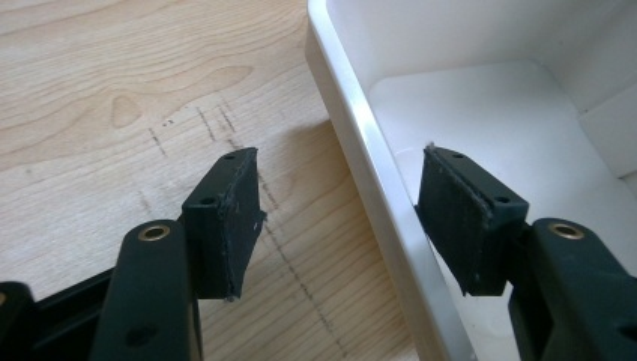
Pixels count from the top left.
the spot at (x=280, y=80) distance from lens: 156 mm
lens-to-spot at (x=290, y=265) distance: 122 mm
depth reading for the spot at (x=364, y=316): 121 mm
the spot at (x=98, y=137) distance from viewpoint: 126 mm
lens-to-spot at (x=361, y=310) distance: 121 mm
closer to camera (the spot at (x=71, y=80) vs the spot at (x=20, y=280)): The spot at (x=20, y=280)
spatial distance the spot at (x=364, y=316) to the spot at (x=280, y=80): 110 mm
